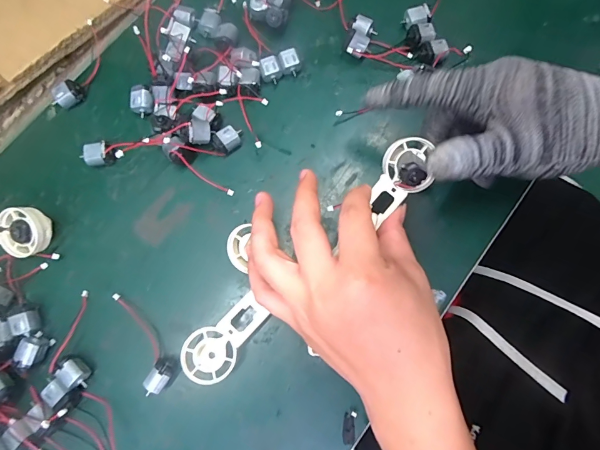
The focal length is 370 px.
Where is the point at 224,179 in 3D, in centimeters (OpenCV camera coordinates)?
(-6.8, -4.1, 33.0)

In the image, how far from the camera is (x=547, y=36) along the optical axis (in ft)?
1.237

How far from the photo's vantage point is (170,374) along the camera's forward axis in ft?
0.935

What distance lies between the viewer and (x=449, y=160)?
228mm

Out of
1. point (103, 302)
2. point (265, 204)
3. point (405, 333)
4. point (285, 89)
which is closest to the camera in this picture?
point (405, 333)

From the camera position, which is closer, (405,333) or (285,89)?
(405,333)

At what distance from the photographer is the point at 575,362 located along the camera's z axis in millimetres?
351

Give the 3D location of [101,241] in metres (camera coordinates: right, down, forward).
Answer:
(-0.173, 0.014, 0.319)

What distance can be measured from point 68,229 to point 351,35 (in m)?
0.308

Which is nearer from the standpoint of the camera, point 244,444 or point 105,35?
point 244,444

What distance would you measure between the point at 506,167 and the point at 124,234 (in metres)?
0.301

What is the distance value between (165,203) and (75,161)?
9.3 cm

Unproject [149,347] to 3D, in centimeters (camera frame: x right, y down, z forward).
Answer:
(-12.3, 10.0, 30.0)

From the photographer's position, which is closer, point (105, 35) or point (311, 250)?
point (311, 250)

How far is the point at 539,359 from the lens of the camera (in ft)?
1.198

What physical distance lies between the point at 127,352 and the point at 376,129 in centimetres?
28.9

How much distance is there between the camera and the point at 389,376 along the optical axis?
0.223 m

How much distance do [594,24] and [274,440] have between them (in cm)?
48.5

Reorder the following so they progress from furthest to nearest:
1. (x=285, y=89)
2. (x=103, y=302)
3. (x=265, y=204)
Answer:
(x=285, y=89) → (x=103, y=302) → (x=265, y=204)

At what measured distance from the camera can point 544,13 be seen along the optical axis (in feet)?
1.225

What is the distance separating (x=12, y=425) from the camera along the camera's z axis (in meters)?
0.277

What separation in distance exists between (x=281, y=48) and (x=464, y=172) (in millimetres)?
225

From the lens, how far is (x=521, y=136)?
0.231 m
